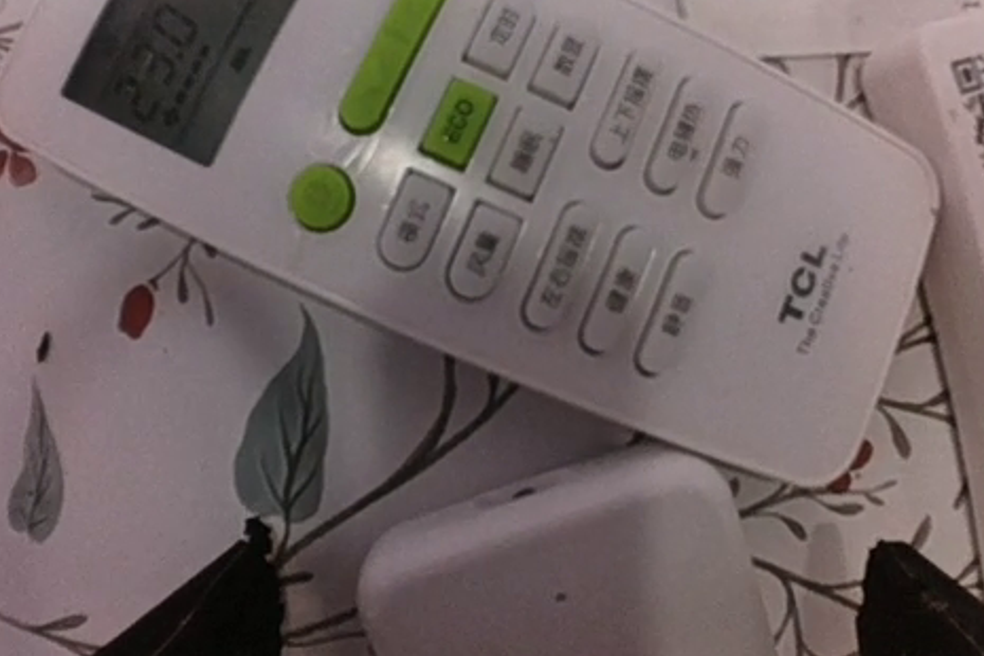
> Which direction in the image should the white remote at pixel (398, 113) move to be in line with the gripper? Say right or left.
right
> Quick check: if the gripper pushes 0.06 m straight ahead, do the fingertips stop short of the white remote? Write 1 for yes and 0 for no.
0
